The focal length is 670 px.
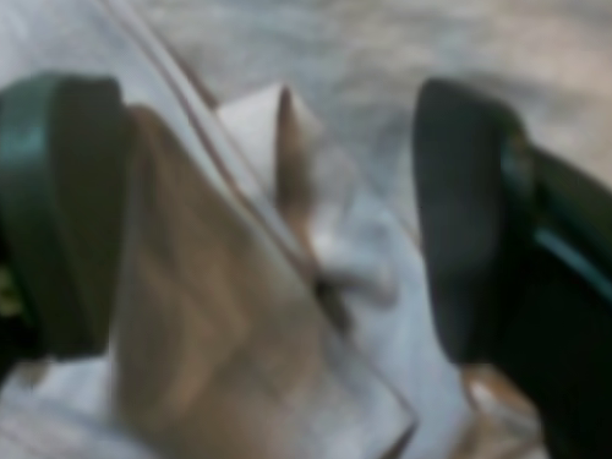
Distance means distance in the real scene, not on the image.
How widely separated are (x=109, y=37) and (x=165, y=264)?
4.0 cm

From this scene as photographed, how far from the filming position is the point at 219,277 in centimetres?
11.5

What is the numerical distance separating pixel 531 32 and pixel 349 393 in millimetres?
67

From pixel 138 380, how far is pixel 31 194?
0.052 metres

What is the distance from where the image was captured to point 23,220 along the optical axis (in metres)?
0.075

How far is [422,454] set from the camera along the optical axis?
0.116 m

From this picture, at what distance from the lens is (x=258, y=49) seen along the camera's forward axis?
0.112 metres

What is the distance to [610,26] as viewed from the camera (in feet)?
0.351

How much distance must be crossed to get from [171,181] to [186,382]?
0.113ft

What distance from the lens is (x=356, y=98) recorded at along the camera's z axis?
0.367 feet

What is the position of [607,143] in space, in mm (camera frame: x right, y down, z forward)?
(48, -14, 110)

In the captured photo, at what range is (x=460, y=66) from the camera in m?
0.109

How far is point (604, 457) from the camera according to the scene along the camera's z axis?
7.6 centimetres

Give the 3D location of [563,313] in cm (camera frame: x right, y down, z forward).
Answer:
(2.9, 0.9, 7.8)

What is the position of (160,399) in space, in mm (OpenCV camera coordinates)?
(-25, 29, 116)

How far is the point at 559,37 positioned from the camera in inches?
4.22
